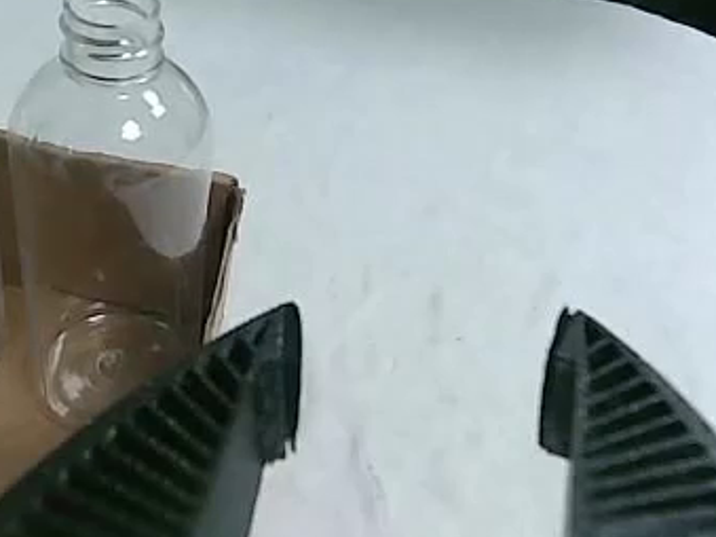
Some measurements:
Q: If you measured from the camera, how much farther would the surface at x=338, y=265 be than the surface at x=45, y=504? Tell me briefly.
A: 19.9 centimeters farther.
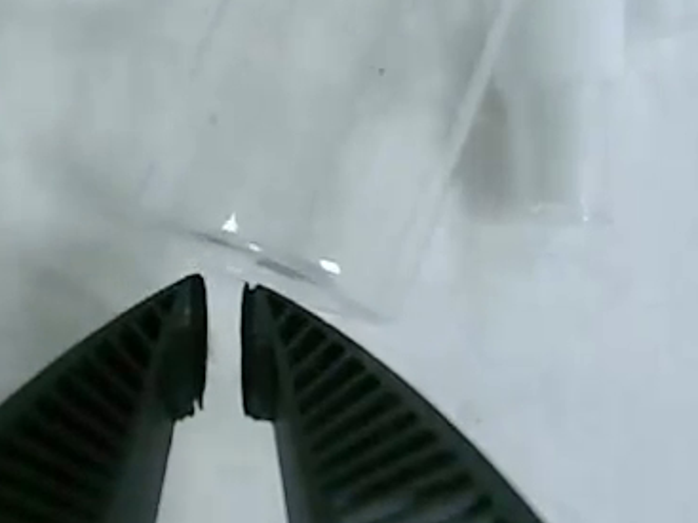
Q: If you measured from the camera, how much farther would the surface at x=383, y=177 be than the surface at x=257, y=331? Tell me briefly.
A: 4.3 centimeters farther.
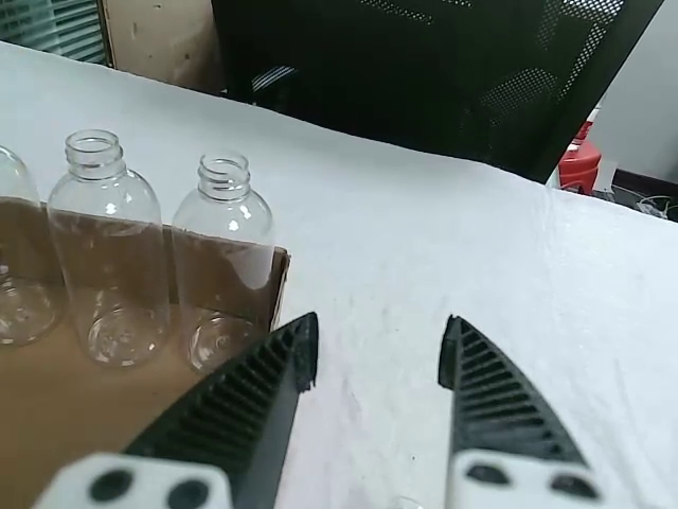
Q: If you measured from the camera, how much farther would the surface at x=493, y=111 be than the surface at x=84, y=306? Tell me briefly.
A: 30.4 centimeters farther.
